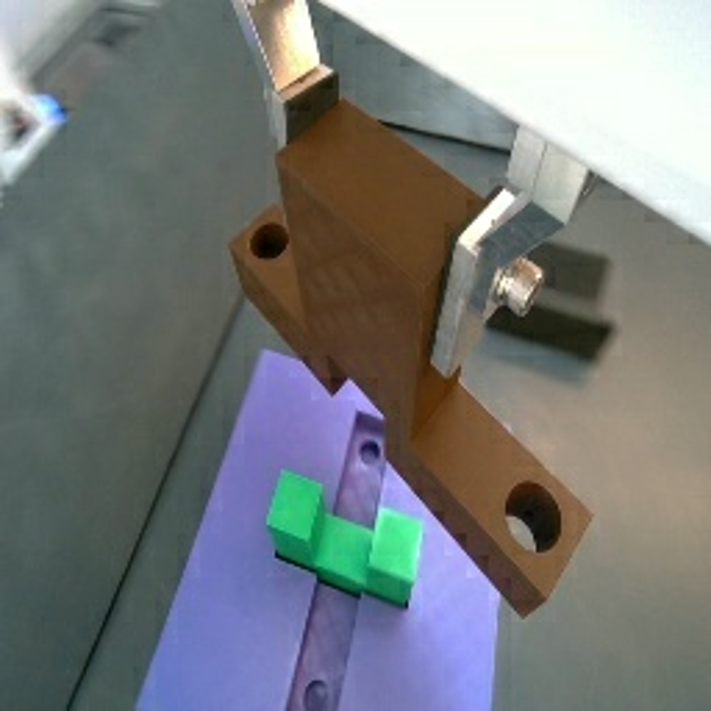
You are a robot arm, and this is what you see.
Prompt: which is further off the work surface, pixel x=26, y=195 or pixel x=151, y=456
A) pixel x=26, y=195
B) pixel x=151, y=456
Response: A

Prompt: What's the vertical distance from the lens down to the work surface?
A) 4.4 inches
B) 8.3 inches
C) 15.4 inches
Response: C

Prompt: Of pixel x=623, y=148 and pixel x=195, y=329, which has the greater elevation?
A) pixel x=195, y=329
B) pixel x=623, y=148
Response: B

